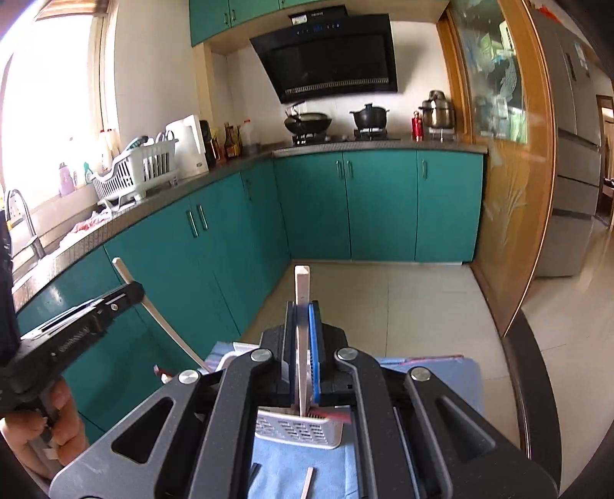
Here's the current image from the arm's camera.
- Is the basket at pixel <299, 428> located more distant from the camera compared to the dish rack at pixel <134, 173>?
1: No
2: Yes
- 1: No
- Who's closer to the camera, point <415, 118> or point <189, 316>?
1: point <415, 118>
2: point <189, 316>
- 2: point <189, 316>
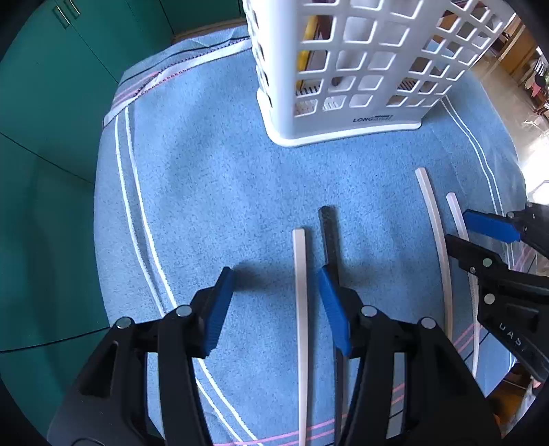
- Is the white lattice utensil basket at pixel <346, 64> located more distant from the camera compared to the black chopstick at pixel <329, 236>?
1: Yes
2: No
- 2: No
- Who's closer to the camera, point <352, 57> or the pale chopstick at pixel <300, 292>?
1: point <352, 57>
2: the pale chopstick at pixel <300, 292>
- 1: point <352, 57>
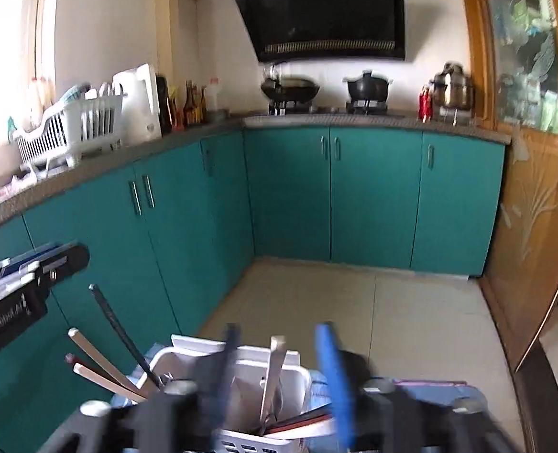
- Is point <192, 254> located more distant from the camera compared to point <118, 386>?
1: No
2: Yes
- 2: Yes
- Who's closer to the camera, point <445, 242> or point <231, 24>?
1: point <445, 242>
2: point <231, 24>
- 1: point <445, 242>
